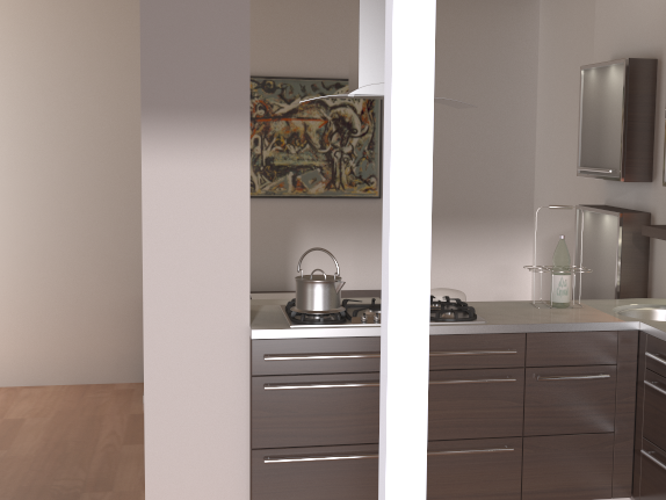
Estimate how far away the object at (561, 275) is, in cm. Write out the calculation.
Edge pixels: (561, 235), (561, 307)
Physical size ≈ 32.0 cm
Apparent size = 307 - 235 = 72 px
Focal length ≈ 1030 px
Depth = focal length × physical size / apparent size = 1030 × 32.0 / 72 = 457.8 cm
